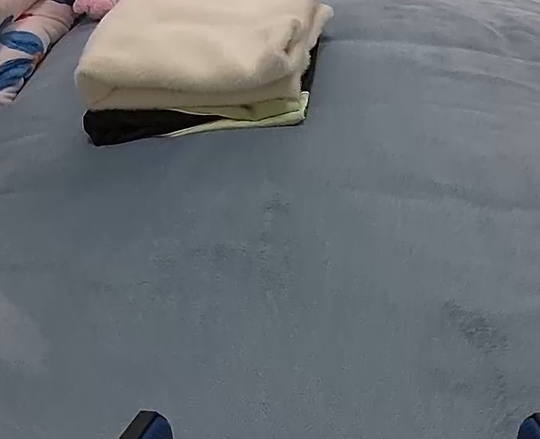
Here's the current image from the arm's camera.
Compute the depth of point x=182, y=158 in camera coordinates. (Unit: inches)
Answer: 19.4 inches
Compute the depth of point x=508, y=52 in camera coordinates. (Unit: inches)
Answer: 24.6 inches
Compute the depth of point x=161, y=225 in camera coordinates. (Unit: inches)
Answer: 16.4 inches
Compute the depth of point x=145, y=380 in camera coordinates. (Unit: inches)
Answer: 11.7 inches
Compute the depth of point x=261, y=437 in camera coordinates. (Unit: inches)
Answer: 10.2 inches
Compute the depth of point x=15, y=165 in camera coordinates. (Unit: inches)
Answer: 21.4 inches
